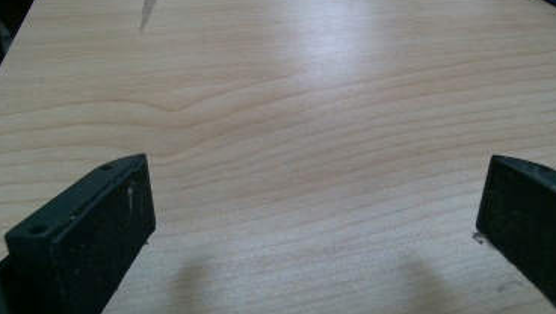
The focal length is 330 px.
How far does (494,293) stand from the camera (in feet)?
0.330

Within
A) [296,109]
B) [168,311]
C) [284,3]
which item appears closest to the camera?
[168,311]

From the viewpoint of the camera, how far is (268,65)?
0.540 feet

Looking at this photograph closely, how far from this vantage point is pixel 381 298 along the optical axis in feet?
0.331

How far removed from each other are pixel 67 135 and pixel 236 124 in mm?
73

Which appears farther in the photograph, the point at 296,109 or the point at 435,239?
the point at 296,109

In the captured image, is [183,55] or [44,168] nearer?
[44,168]

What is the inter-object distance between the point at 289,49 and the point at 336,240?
4.14 inches

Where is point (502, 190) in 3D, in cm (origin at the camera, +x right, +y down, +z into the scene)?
(5.6, 0.8, 8.0)

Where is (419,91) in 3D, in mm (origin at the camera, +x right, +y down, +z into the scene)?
(66, -31, 152)

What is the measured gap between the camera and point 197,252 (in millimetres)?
111

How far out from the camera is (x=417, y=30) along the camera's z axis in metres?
0.179

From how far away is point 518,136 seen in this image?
0.135 m

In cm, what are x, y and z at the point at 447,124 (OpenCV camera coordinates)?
(7.3, -1.4, 14.0)

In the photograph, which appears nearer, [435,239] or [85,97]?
[435,239]

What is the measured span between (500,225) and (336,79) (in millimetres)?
98

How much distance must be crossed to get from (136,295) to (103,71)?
0.376 ft

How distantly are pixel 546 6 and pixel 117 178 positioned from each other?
243mm

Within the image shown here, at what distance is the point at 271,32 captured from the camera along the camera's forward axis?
0.180 meters

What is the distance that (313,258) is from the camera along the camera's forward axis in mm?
109

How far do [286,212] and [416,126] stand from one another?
69 millimetres

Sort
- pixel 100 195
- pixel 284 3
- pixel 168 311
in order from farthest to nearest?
pixel 284 3 → pixel 168 311 → pixel 100 195

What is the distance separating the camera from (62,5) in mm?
201
